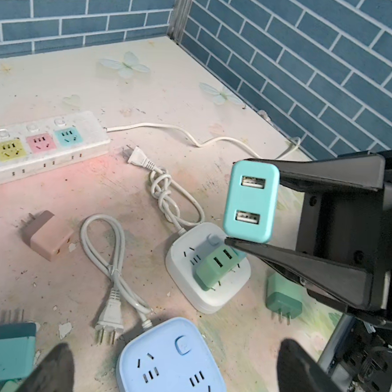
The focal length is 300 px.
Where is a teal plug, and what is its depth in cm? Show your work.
Position in the image: (251, 200)
Endpoints: (227, 197), (276, 205)
Apparent size = √((276 - 227)² + (205 - 197)²) = 50 px
Actual size ≈ 2.7 cm
Distance from the camera = focal length · actual size / apparent size = 300 · 2.7 / 50 = 16.2 cm
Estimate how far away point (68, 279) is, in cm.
35.8
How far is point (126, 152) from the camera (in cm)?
51.1
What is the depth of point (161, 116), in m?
0.600
